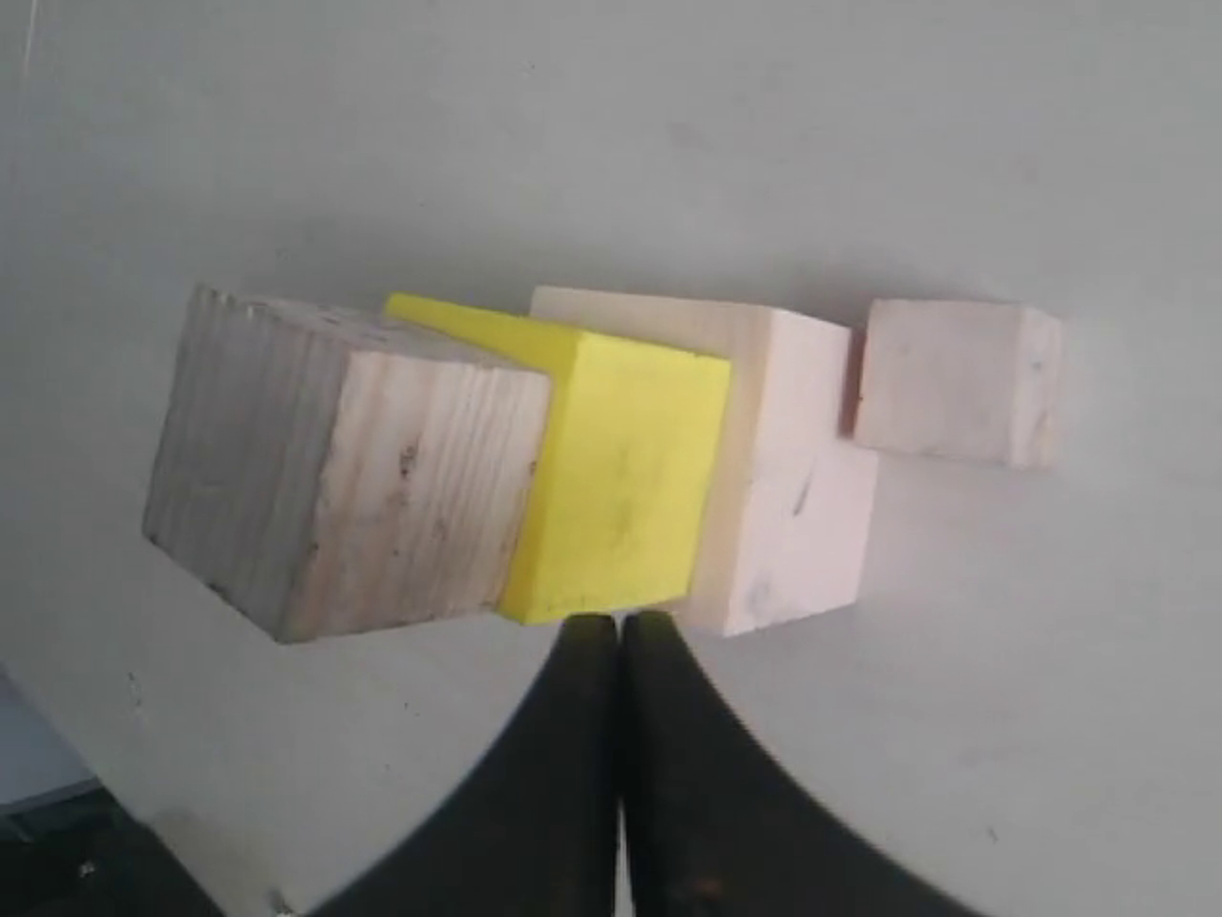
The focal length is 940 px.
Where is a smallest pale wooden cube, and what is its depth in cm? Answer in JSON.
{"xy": [961, 377], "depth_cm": 23.2}
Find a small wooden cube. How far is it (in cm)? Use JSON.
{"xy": [350, 453], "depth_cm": 15.1}
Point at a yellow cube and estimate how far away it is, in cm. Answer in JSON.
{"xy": [608, 539], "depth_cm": 20.0}
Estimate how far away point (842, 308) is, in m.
0.296
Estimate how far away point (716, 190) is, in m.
0.326
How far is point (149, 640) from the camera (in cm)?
55.7
